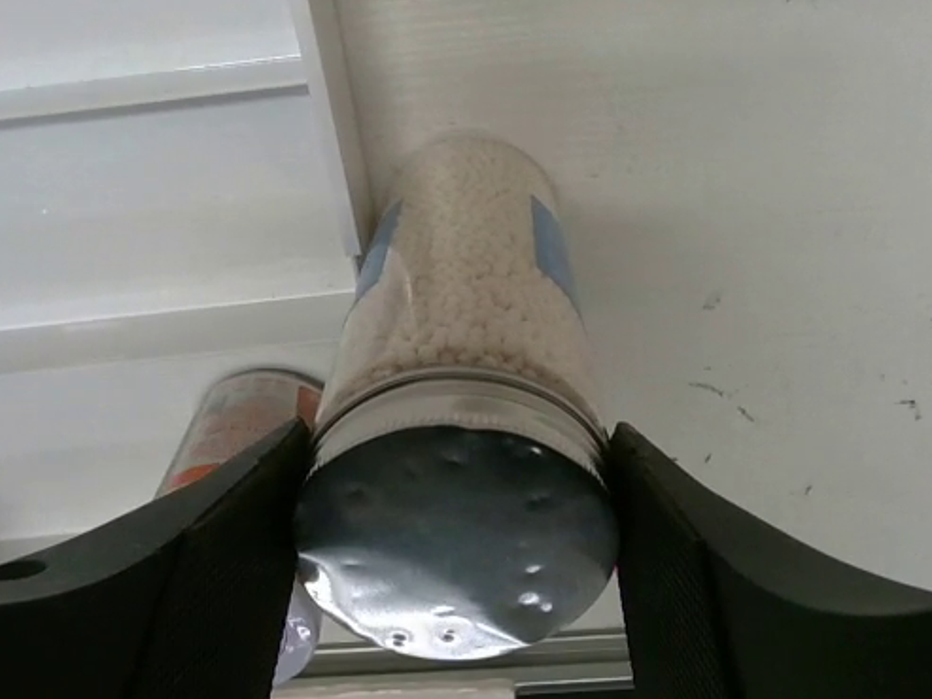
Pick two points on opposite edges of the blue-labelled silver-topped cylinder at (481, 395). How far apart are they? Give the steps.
Physical size: about 5.2 cm
Opposite edges: (320, 416), (593, 382)
Size in the image = sqrt((593 - 320)^2 + (416 - 382)^2) = 275 px
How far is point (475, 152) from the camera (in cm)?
22.4
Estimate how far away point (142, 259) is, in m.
0.250
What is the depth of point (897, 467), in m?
0.316
